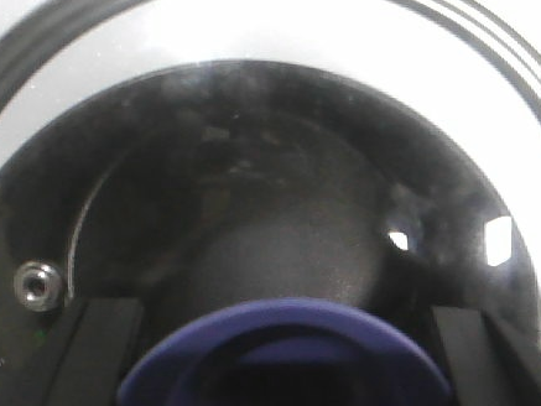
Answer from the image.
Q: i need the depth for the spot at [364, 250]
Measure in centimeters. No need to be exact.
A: Maybe 23 centimeters.
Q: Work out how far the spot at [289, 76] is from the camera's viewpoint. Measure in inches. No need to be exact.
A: I'd estimate 9 inches.
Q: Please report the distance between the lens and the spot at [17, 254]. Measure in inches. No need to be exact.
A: 9 inches or so.
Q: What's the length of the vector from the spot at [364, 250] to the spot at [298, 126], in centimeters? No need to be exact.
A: Around 5 centimeters.
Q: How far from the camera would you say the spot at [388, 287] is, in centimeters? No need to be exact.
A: That's 23 centimeters.
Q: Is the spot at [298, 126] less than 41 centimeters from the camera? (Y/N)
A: Y
